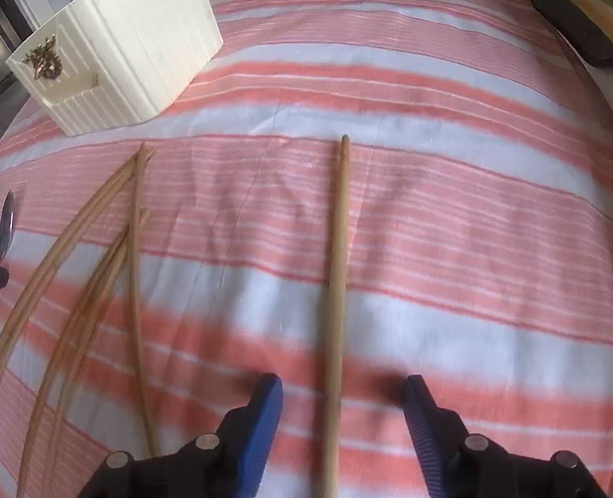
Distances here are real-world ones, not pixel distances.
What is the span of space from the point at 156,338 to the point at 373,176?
0.134m

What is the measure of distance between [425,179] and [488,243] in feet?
0.147

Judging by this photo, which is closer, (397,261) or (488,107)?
(397,261)

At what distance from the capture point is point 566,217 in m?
0.129

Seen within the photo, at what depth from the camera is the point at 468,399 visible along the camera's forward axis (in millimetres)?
104

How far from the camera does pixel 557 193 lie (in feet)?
0.447

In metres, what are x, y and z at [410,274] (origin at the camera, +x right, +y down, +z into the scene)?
(0.045, 0.011, 0.131)

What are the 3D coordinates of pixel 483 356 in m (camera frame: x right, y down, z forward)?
(0.073, 0.043, 0.111)

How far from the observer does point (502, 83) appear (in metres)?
0.180

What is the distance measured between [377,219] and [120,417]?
0.162m

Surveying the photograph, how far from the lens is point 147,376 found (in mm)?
130

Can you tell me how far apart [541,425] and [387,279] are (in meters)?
0.097

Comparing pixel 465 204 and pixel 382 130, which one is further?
pixel 382 130

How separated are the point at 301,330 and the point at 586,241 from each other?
0.518 ft

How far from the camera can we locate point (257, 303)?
13.4 cm

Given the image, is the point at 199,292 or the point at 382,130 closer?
the point at 199,292

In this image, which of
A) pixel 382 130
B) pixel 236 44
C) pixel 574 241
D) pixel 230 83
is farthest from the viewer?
pixel 236 44

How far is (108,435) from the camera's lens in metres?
0.120

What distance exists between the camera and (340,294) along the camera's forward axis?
0.431 feet

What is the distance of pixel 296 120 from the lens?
0.181 meters

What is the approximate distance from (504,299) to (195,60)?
27.8 centimetres

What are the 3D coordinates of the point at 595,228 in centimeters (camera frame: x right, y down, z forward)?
(16.1, -2.0, 12.3)

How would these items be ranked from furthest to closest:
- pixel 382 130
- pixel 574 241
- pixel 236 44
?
1. pixel 236 44
2. pixel 382 130
3. pixel 574 241
